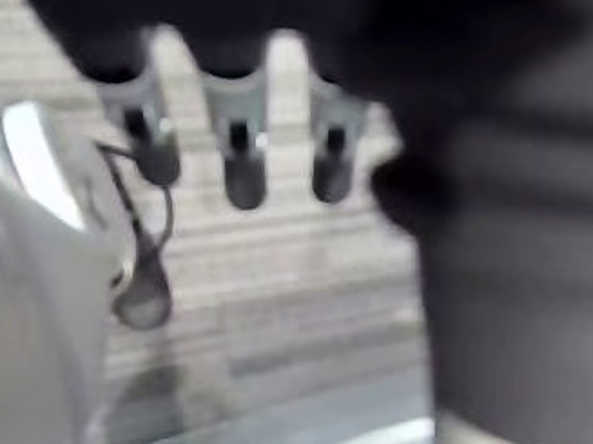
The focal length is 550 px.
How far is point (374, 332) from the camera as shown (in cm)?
66.7

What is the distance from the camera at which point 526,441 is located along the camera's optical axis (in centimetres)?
5.8

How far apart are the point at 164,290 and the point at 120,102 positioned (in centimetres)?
44.9

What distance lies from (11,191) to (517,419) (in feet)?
0.551

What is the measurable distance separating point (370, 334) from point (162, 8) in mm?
610

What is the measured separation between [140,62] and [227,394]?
0.521 metres

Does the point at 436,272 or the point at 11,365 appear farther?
the point at 11,365

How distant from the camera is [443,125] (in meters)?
0.057

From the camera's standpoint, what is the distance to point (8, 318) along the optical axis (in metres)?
0.143

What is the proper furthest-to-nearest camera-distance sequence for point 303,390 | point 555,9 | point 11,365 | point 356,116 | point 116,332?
point 303,390
point 116,332
point 356,116
point 11,365
point 555,9

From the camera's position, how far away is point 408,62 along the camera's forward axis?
0.059 metres

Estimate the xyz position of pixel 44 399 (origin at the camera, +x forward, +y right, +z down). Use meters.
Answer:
(0.152, -0.071, 0.050)

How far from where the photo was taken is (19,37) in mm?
568

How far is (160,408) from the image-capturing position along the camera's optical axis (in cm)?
57.6

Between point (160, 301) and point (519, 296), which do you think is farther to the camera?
point (160, 301)

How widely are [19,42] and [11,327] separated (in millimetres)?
503

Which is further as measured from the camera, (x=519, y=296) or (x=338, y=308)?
(x=338, y=308)

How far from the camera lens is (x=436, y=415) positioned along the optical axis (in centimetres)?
6.7

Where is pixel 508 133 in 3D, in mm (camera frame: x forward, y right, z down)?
(53, 20, -8)

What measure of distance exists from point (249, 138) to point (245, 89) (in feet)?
0.071

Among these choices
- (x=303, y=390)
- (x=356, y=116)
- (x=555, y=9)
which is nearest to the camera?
(x=555, y=9)

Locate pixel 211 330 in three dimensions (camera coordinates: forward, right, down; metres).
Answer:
(0.602, -0.094, 0.121)

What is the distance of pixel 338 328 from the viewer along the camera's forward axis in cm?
65.1
